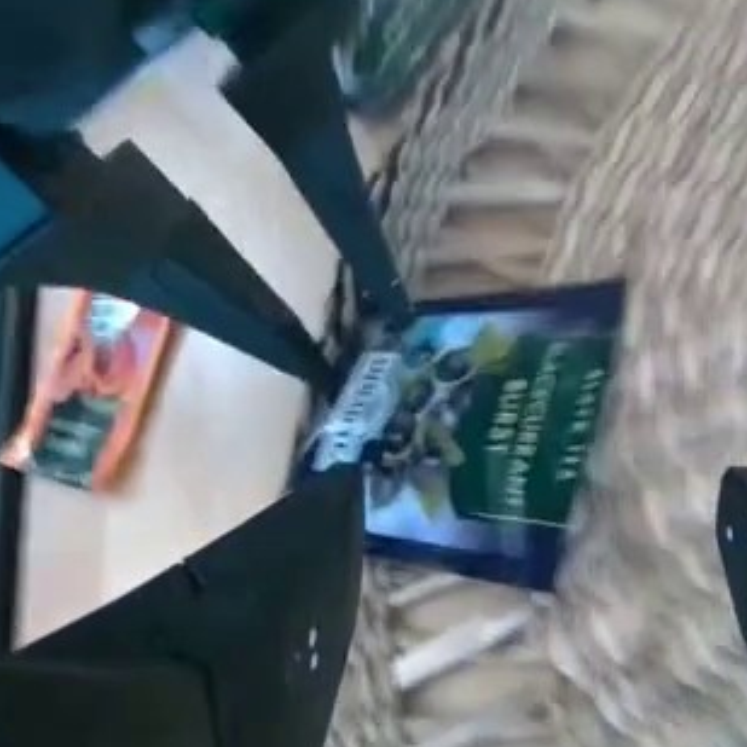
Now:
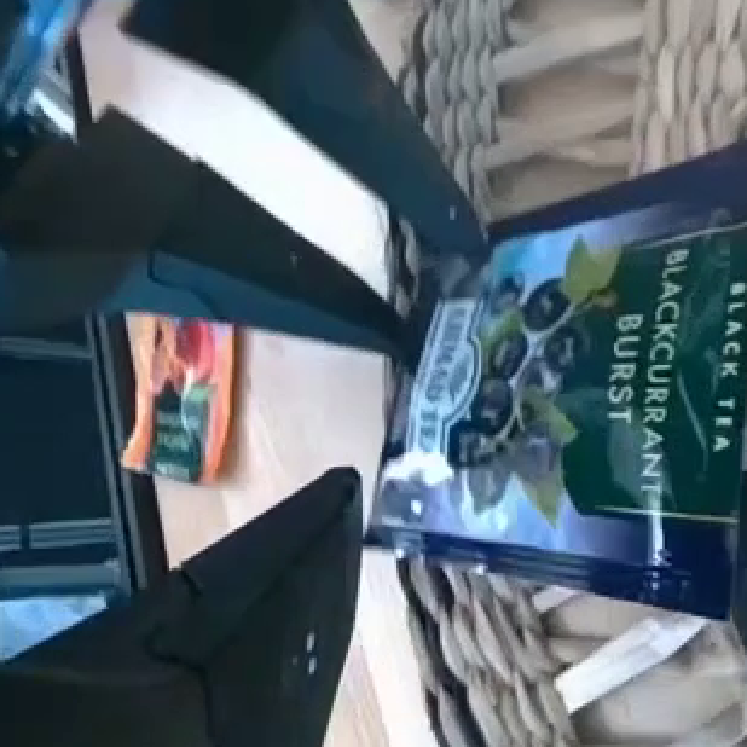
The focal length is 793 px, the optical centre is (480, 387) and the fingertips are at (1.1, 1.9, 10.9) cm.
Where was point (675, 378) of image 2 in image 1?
[544, 427]
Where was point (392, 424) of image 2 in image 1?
[305, 440]
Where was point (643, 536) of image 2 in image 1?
[501, 536]
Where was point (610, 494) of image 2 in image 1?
[482, 503]
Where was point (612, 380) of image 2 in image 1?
[496, 423]
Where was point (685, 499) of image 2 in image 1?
[535, 510]
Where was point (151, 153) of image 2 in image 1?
[156, 183]
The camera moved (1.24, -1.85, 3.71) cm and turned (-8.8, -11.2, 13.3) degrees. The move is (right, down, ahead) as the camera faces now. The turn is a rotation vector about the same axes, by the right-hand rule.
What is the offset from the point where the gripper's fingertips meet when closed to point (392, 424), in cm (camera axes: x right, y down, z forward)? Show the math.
In image 1: (305, 440)
Lens distortion: small
Corrected for the turn = (305, 440) rotated by (8.8, 11.2, -13.3) degrees = (464, 339)
Parallax in y = 339 - 424 = -85 px
Pixels from centre = 339 - 387 = -48 px
Depth = (focal length × move down - pixels from centre × move ahead) / parallax = (793 × (-1.85) - (-48) × 3.71) / (-85) = (-1467.05 - (-178.08)) / (-85) = -1288.97 / (-85) = 15.2 cm
Right of the camera = (x - centre x) × depth / focal length = (392 - 480) × 15.2 / 793 = -1.7 cm
Down from the camera = (y - centre y) × depth / focal length = (424 - 387) × 15.2 / 793 = 0.7 cm
Offset = (right, down, depth) - fingertips = (-1.7, 0.7, 15.2) - (1.1, 1.9, 10.9) = (-2.8, -1.2, 4.3) cm
Would the fingertips close on that exact spot? no
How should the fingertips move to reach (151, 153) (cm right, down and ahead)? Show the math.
In image 1: (156, 183)
Lens distortion: small
Corrected for the turn = (156, 183) rotated by (8.8, 11.2, -13.3) degrees = (264, 128)
Parallax in x = 264 - 151 = 113 px
Pixels from centre = 264 - 480 = -216 px
Depth = (focal length × move right - pixels from centre × move ahead) / parallax = (793 × 1.24 - (-216) × 3.71) / 113 = (983.32 - (-801.36)) / 113 = 1784.68 / 113 = 15.8 cm
Right of the camera = (x - centre x) × depth / focal length = (151 - 480) × 15.8 / 793 = -6.6 cm
Down from the camera = (y - centre y) × depth / focal length = (153 - 387) × 15.8 / 793 = -4.7 cm
Offset = (right, down, depth) - fingertips = (-6.6, -4.7, 15.8) - (1.1, 1.9, 10.9) = (-7.7, -6.6, 4.9) cm
Would the fingertips close on that exact spot? no
